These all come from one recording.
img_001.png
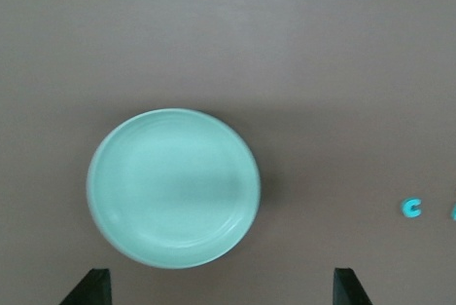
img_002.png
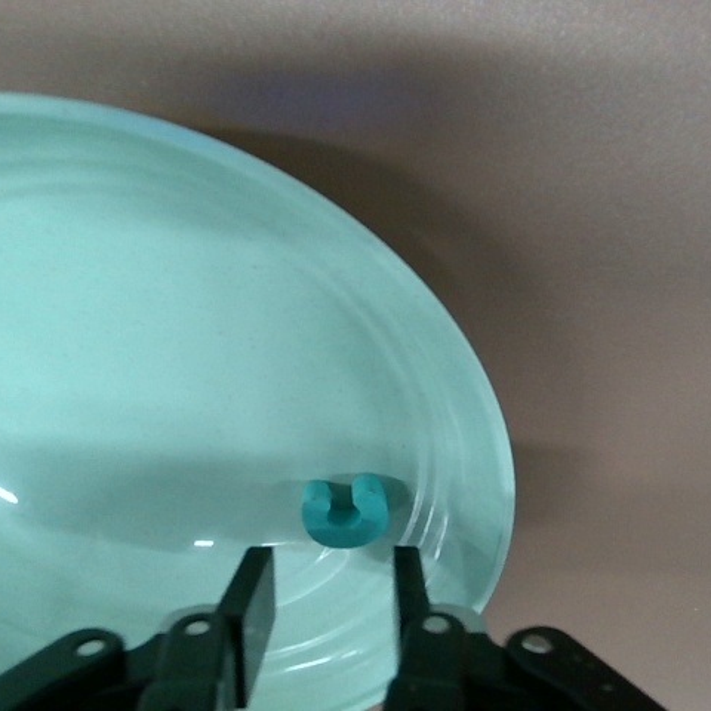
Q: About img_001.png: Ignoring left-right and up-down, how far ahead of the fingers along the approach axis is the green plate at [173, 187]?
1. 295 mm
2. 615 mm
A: 1
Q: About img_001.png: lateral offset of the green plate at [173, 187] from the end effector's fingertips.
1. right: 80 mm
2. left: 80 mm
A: 2
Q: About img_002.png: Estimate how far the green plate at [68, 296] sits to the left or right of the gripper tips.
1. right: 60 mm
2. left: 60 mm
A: 2
